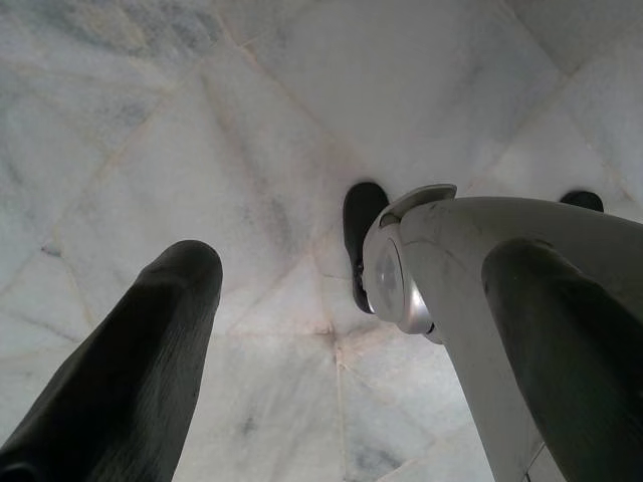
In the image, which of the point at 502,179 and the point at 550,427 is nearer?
the point at 550,427

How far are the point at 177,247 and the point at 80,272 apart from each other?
1.995 ft

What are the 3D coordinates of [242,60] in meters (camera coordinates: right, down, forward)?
(-0.111, -0.239, 0.550)

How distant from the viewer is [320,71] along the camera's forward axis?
55.1 centimetres

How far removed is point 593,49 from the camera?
54.7cm

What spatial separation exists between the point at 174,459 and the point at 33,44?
673 mm

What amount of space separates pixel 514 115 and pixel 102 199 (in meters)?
0.591

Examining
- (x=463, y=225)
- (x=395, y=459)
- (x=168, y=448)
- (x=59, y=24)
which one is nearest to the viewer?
(x=168, y=448)

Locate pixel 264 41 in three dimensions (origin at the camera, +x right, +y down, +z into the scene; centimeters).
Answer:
(-8.1, -26.3, 54.5)

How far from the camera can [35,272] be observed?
0.605 meters

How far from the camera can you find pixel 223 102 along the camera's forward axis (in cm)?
56.0

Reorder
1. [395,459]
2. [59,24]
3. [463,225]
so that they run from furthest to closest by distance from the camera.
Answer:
[395,459] → [59,24] → [463,225]

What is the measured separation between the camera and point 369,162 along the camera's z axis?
1.878 ft

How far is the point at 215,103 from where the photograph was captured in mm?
560

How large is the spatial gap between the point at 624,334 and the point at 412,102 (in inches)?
21.21

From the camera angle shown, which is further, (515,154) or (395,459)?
(395,459)

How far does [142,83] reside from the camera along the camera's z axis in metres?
0.557

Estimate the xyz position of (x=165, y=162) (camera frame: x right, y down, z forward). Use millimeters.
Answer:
(-225, -108, 575)

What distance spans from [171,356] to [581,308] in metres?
0.071

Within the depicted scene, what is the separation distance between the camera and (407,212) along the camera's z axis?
0.887 feet

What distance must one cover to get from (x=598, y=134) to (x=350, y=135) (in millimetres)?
344

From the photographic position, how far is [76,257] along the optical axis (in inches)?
23.63

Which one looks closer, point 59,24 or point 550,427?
point 550,427
